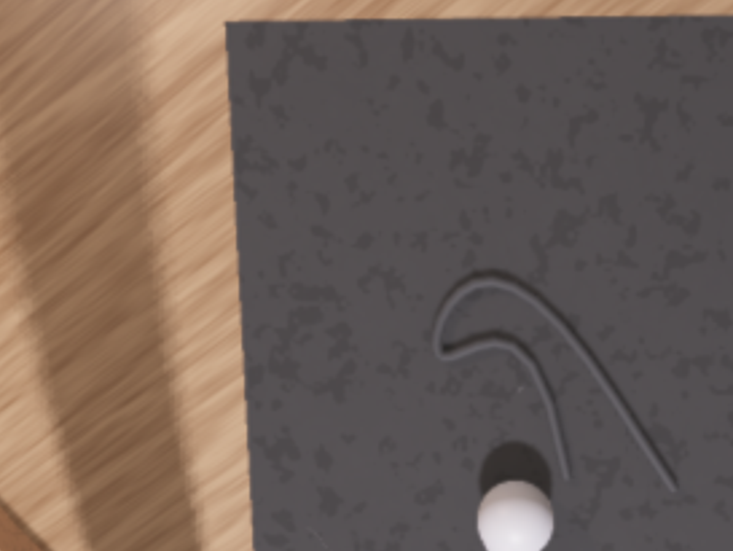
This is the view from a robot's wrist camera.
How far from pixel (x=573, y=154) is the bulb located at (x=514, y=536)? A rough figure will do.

0.17 m

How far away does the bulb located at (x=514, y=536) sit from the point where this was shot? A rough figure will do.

0.29 m

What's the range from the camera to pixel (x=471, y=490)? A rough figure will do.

0.33 m

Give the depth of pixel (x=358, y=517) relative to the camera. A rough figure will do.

0.35 m

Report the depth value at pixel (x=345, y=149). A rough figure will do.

0.34 m

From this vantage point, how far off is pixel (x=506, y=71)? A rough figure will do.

0.32 m

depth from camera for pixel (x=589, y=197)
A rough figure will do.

0.31 m

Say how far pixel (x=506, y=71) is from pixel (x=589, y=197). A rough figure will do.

0.07 m

